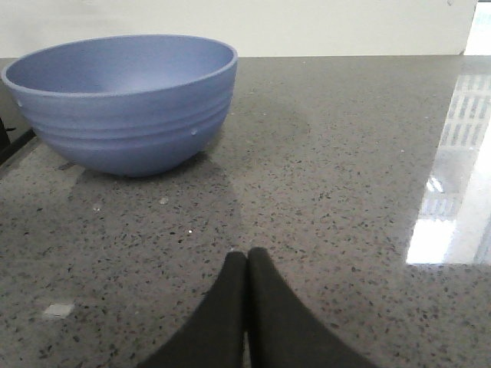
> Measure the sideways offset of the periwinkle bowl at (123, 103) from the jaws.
2.5 inches to the left.
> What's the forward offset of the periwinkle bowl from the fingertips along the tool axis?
3.9 inches.
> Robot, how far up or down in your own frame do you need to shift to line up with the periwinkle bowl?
1.5 inches up.
